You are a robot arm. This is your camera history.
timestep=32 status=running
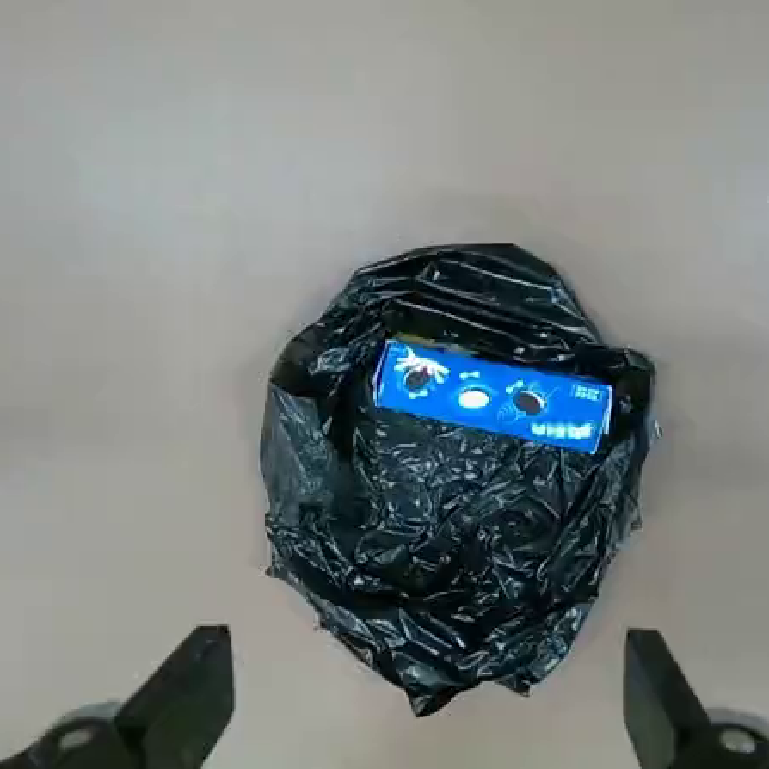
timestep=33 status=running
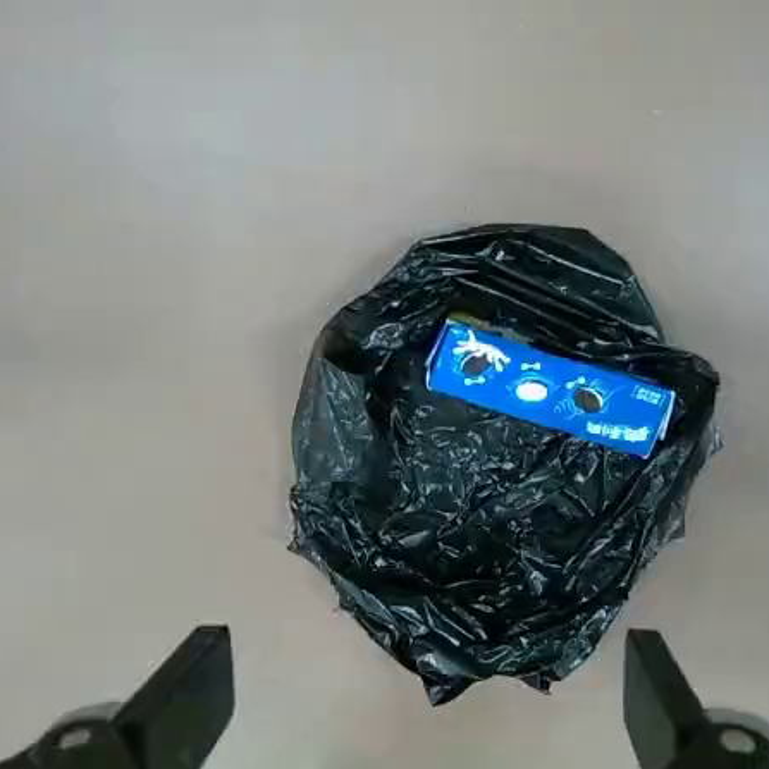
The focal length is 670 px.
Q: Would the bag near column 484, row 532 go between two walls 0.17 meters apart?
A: No.
